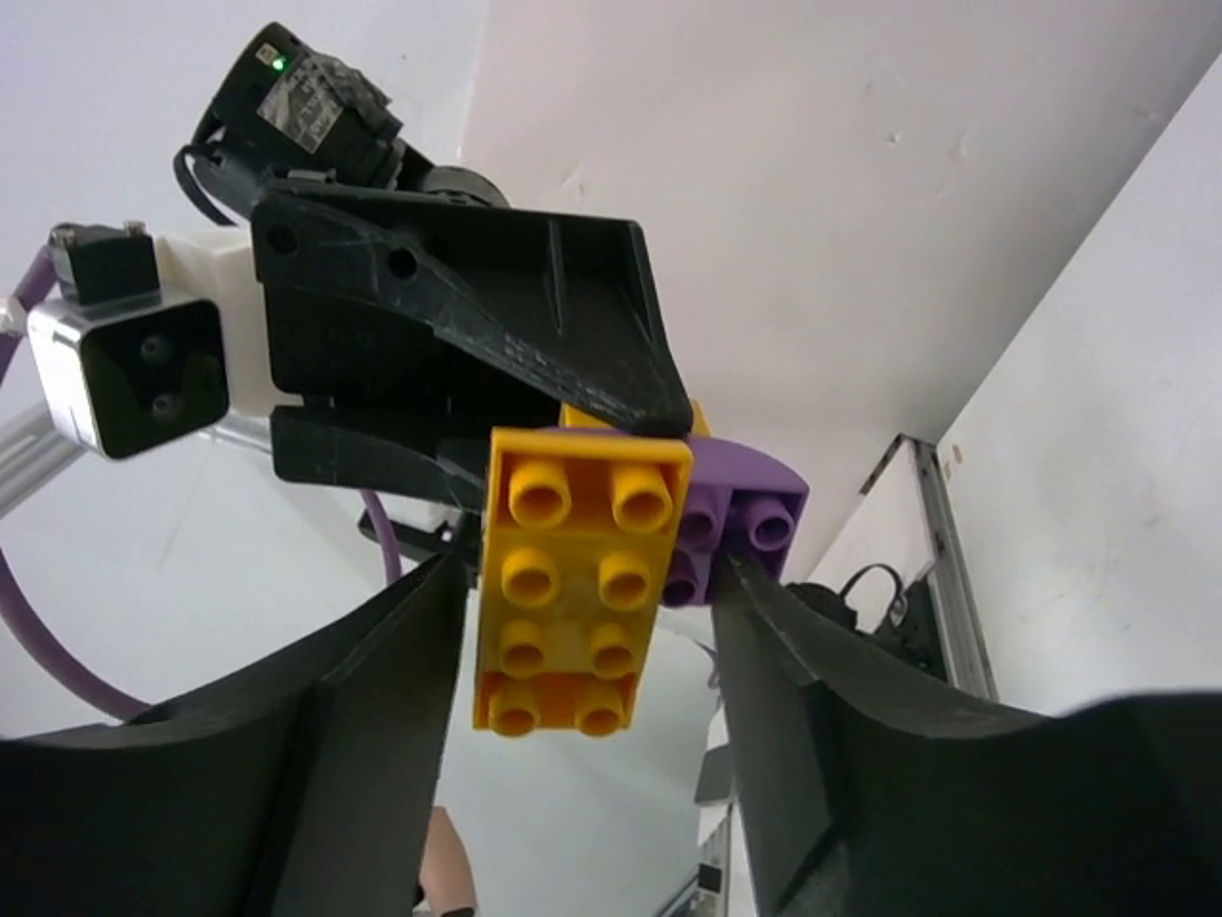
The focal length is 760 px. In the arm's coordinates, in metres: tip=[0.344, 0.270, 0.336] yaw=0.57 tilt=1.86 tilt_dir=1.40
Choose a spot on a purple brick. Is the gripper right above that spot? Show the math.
Purple brick: at (736, 518)
Where the gripper would land: (668, 594)
Error right in the picture ≈ 0.019 m
Error up in the picture ≈ 0.001 m
Picture right, in the arm's axes = (cos(yaw), sin(yaw)) = (cos(0.57), sin(0.57)) = (0.842, 0.540)
Picture up, in the arm's axes = (-sin(yaw), cos(yaw)) = (-0.540, 0.842)
Move = error right × picture right + error up × picture up = 0.019 × (0.842, 0.540) + 0.001 × (-0.540, 0.842) = (0.015, 0.011) m
Goal = tip + move = (0.344, 0.270) + (0.015, 0.011) = (0.359, 0.281) m
Length of the move = √(0.015² + 0.011²) = 0.019 m
Lined up (within 0.02 m)? 0.019 < 0.02, so yes
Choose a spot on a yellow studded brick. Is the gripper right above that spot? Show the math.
Yellow studded brick: at (575, 575)
Where the gripper would land: (668, 594)
Error right in the picture ≈ 0.000 m
Error up in the picture ≈ -0.017 m (measured in the arm's xy plane; from this camera angle, the point appears above the landing spot)
Picture right, in the arm's axes = (cos(yaw), sin(yaw)) = (cos(0.57), sin(0.57)) = (0.842, 0.540)
Picture up, in the arm's axes = (-sin(yaw), cos(yaw)) = (-0.540, 0.842)
Move = error right × picture right + error up × picture up = 0.000 × (0.842, 0.540) + (-0.017) × (-0.540, 0.842) = (0.009, -0.014) m
Goal = tip + move = (0.344, 0.270) + (0.009, -0.014) = (0.353, 0.256) m
Length of the move = √(0.009² + (-0.014)²) = 0.017 m
Lined up (within 0.02 m)? 0.017 < 0.02, so yes
